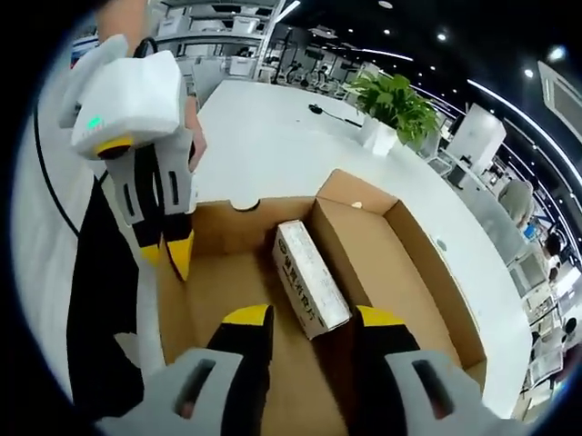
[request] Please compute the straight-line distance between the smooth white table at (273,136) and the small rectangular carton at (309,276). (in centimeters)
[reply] 45.4 centimeters
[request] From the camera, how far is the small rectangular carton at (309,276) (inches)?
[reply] 6.7 inches
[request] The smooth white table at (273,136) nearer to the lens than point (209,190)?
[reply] no
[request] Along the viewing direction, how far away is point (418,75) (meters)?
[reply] 3.859 meters
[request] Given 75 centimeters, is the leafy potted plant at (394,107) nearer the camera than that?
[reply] yes
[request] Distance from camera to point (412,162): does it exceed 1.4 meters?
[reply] no
